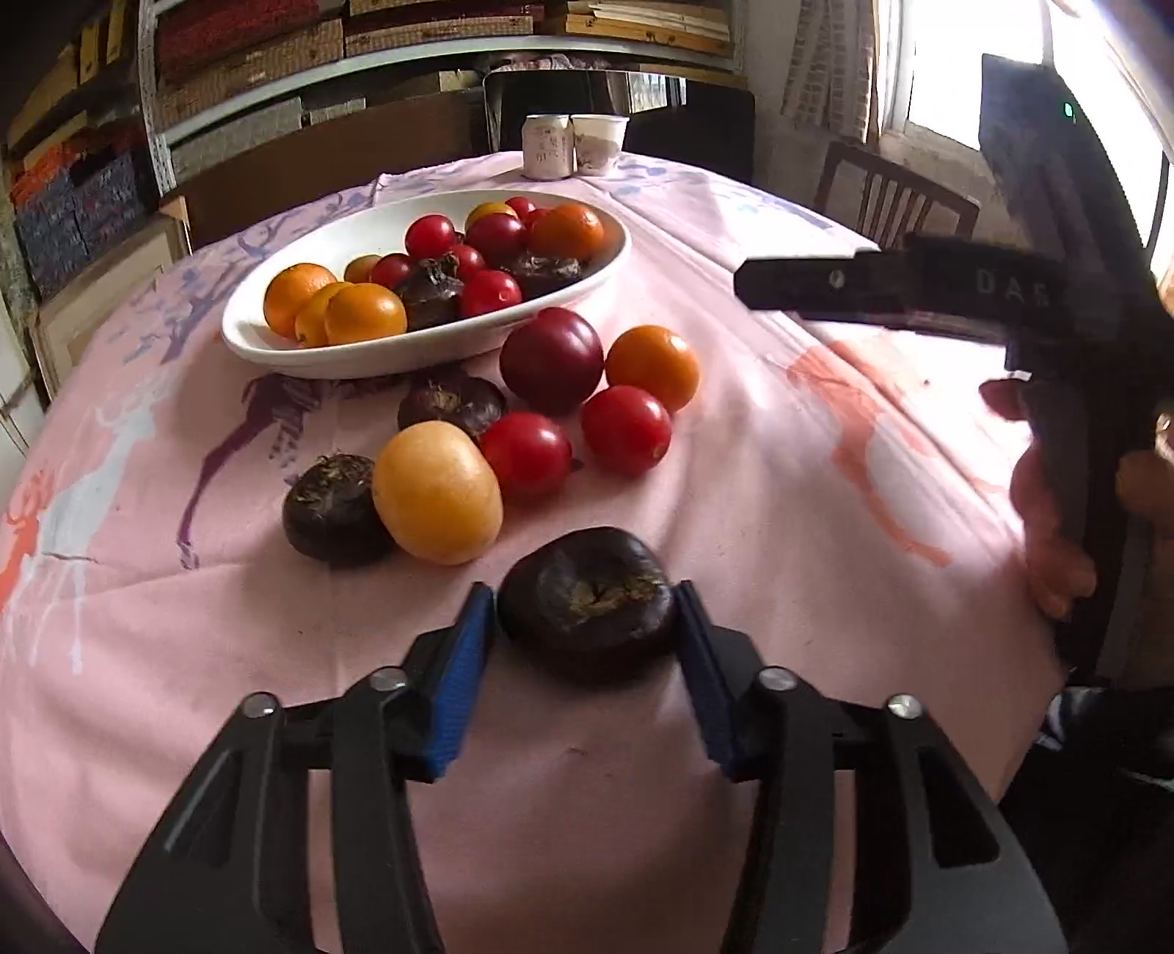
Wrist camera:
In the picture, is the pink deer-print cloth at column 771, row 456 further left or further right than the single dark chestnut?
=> Right.
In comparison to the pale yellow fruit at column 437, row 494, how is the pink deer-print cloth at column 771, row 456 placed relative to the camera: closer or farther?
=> Farther.
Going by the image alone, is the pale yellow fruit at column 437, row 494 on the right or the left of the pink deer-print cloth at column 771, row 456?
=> Left.
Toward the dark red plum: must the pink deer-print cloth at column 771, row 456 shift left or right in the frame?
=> Left.
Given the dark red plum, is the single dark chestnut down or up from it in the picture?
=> Down.
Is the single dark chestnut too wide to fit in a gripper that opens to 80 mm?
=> No.
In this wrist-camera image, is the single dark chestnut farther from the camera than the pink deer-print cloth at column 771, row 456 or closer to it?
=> Closer.
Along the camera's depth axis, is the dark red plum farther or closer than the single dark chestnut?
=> Farther.
